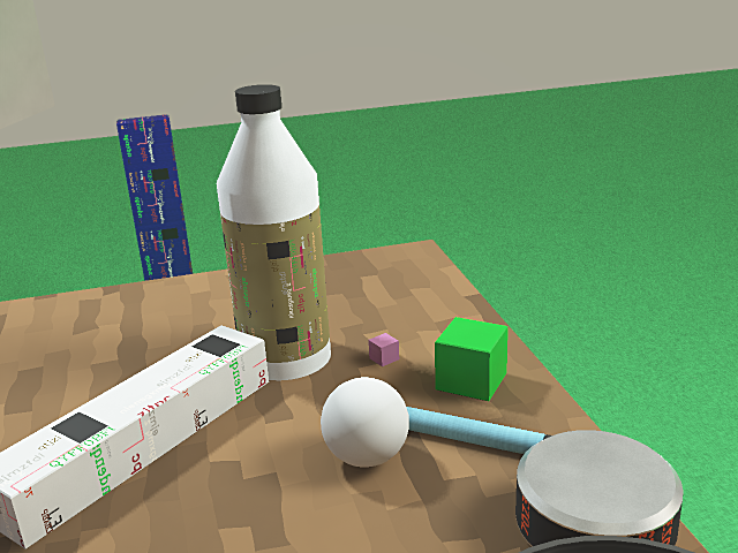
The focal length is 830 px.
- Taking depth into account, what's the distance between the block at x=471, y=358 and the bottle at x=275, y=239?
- About 15.5 cm.
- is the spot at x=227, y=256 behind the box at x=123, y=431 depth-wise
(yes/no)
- Yes.
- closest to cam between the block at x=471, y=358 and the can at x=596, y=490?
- The can.
